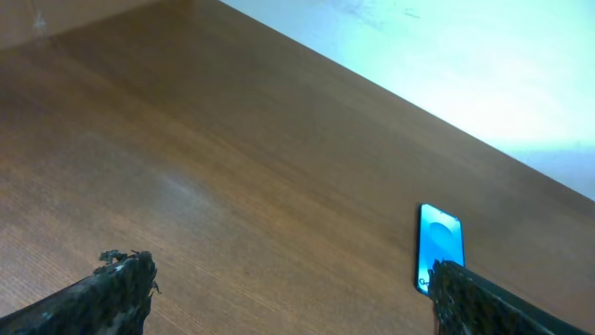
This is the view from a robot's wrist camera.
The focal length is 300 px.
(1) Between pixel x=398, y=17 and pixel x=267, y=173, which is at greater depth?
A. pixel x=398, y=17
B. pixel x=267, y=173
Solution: A. pixel x=398, y=17
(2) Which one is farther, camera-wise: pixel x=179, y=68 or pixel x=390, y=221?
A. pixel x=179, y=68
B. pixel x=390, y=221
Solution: A. pixel x=179, y=68
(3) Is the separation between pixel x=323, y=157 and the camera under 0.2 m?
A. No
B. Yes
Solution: A. No
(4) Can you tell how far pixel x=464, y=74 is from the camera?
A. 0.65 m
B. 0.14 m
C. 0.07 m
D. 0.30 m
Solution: A. 0.65 m
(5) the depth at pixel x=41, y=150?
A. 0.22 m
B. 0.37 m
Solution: B. 0.37 m
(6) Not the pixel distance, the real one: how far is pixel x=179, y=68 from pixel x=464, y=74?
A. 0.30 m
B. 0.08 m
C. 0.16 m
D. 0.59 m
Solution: D. 0.59 m
